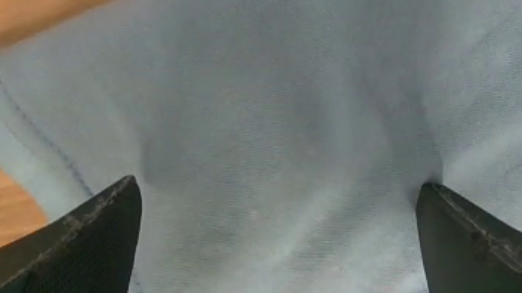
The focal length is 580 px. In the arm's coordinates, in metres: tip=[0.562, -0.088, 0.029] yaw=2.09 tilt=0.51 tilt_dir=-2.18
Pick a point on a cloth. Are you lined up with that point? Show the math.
Cloth: at (311, 175)
Spot straight below the gripper: (289, 178)
Gap right in the picture ≈ 0.005 m
Gap up in the picture ≈ 0.001 m
Picture right, in the arm's axes = (cos(yaw), sin(yaw)) = (cos(2.09), sin(2.09)) = (-0.496, 0.868)
Picture up, in the arm's axes = (-sin(yaw), cos(yaw)) = (-0.868, -0.496)
Move = gap right * picture right + gap up * picture up = 0.005 * (-0.496, 0.868) + 0.001 * (-0.868, -0.496) = (-0.003, 0.004) m
New position = tip + move = (0.562, -0.088) + (-0.003, 0.004) = (0.559, -0.084) m
Distance to move = sqrt((-0.003)^2 + 0.004^2) = 0.005 m
Lined up (within 0.02 m)? 0.005 < 0.02, so yes
